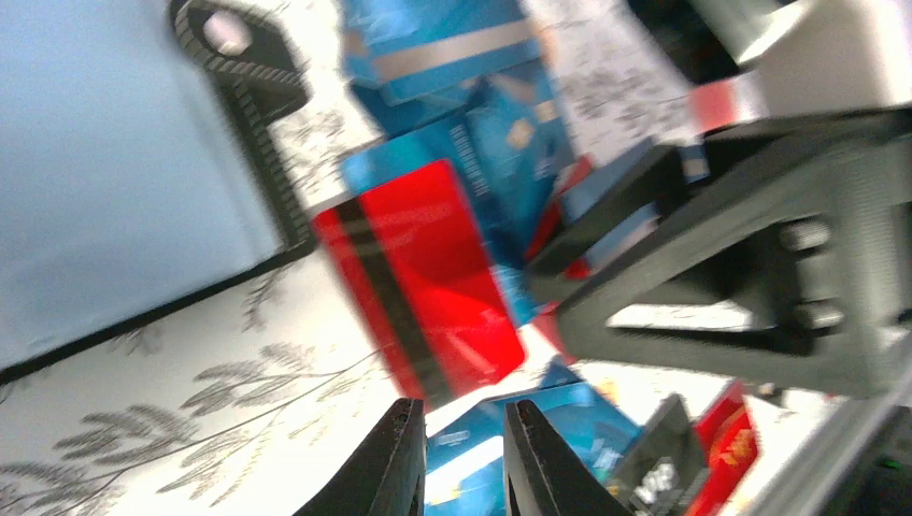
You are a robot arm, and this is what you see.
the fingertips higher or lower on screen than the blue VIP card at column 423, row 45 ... Lower.
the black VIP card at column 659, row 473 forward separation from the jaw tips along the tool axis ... 9 centimeters.
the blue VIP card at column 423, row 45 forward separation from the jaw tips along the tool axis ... 12 centimeters.
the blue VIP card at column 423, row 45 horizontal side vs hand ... Left.
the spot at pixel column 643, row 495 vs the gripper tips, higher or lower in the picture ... Lower.
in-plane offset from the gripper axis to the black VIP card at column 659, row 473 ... Right by 10 centimeters, down by 12 centimeters.
